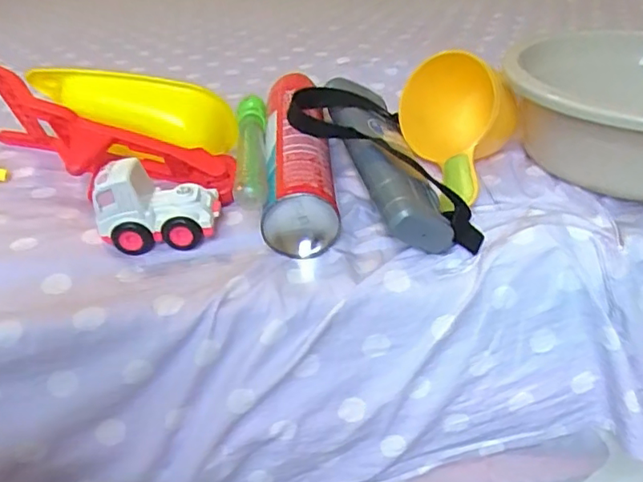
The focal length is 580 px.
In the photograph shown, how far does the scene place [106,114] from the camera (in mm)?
533

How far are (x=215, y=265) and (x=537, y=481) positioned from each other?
15.24 inches

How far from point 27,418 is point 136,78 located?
0.293 metres

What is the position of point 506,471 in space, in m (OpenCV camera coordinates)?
(0.176, 0.219, 0.550)

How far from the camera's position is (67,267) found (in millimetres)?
468

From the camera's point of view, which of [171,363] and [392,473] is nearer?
[171,363]

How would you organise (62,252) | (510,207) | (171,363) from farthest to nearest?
(510,207)
(62,252)
(171,363)

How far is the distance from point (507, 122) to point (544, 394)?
28.1cm

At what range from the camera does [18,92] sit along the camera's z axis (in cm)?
53.6

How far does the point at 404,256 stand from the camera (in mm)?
479

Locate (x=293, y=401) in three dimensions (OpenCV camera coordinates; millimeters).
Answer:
(-22, 128, 459)

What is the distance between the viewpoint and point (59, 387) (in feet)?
1.402

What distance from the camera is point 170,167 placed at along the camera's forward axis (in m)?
0.549

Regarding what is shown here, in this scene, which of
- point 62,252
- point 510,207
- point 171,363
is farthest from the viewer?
point 510,207

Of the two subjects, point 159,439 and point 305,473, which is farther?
point 305,473

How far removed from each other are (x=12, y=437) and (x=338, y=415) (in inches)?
9.74

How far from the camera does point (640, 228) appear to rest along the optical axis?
50.2 centimetres

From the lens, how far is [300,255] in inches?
19.36

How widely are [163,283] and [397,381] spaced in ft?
0.671

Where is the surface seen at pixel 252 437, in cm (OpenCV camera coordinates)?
(-5.5, 15.6, 45.9)

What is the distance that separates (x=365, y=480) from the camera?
504 millimetres

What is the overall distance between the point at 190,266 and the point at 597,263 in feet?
1.096

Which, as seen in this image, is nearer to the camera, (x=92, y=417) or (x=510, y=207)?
(x=92, y=417)
